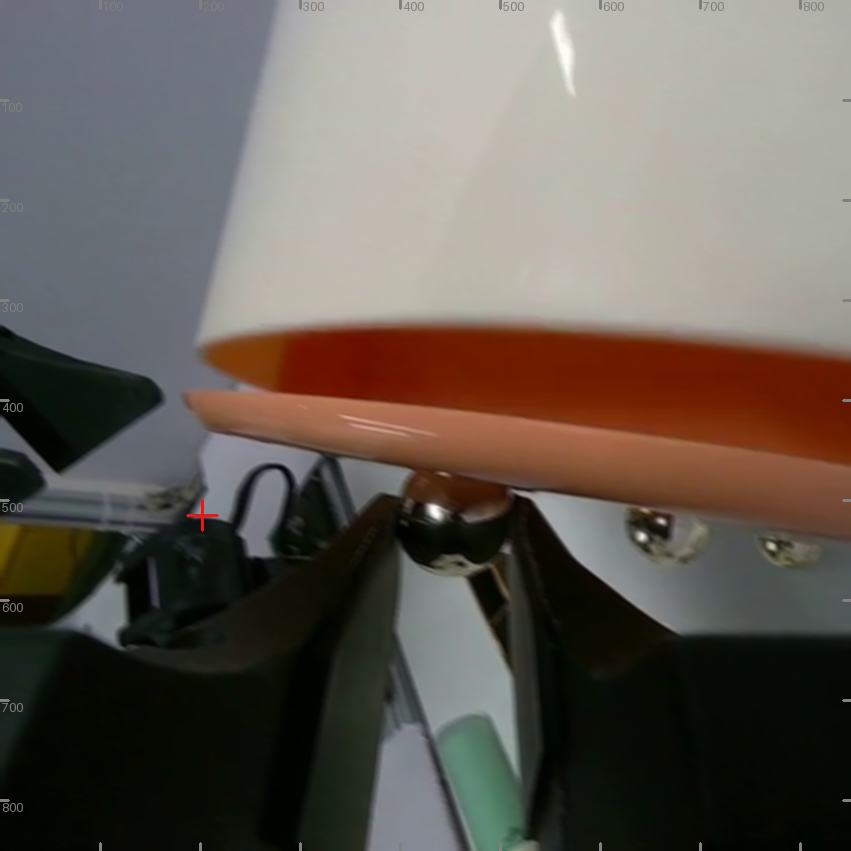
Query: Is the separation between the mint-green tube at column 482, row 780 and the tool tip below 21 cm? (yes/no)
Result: No
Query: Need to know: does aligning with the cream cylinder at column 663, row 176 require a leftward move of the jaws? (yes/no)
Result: No
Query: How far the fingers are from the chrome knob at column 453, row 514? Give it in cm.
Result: roughly 2.3 cm
